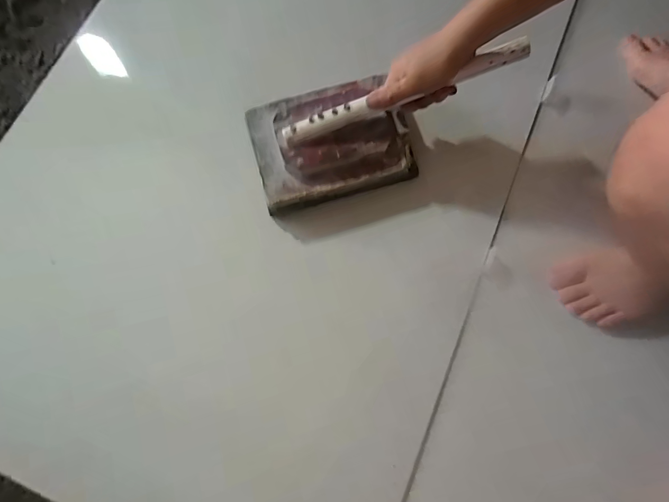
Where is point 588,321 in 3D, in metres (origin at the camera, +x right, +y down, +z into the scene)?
(0.331, 0.092, 0.490)

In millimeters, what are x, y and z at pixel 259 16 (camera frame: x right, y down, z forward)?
(-202, -629, 1006)

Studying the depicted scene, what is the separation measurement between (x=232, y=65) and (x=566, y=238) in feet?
3.121

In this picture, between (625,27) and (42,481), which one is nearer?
(42,481)

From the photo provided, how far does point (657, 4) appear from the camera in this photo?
0.566 metres

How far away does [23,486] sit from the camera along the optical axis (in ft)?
1.555

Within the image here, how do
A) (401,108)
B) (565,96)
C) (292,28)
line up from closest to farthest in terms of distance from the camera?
(401,108)
(565,96)
(292,28)

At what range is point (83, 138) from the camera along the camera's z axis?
0.690 m

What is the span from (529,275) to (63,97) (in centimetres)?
80.0

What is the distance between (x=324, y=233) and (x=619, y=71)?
503 millimetres

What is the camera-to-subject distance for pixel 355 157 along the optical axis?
20.10 inches

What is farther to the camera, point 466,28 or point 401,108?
point 401,108

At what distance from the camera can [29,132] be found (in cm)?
62.1

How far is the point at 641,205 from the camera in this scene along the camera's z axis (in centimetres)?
22.0

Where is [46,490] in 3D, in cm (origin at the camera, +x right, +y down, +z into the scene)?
(-35.7, 29.6, 46.5)

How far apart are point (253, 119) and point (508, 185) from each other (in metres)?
0.385

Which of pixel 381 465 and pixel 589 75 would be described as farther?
pixel 589 75

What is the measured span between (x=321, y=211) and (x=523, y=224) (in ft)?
0.952

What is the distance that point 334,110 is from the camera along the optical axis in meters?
0.496

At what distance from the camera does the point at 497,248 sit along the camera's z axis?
52.3 cm

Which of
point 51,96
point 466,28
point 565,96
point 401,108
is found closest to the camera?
point 466,28

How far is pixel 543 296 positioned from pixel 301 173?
0.371 meters

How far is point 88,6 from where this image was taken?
0.694 m
